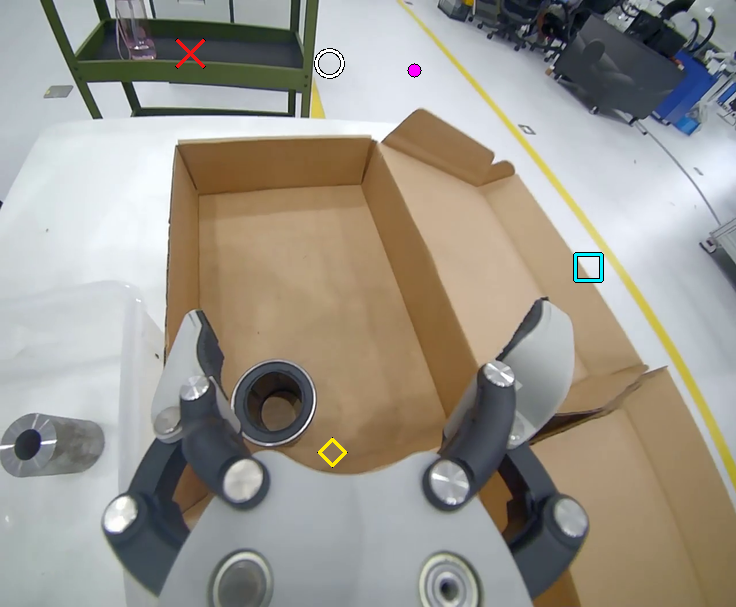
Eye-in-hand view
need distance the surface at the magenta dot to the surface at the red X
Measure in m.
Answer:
Estimated: 1.7 m.
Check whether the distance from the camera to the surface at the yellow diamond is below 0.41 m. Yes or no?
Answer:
yes
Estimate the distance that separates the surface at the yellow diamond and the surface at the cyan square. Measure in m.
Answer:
1.5 m
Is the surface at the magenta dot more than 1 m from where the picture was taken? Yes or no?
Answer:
yes
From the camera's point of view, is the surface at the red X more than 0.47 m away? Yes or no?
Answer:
yes
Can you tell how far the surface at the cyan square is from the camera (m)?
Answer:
1.2 m.
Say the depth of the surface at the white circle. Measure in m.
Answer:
That's 1.8 m.
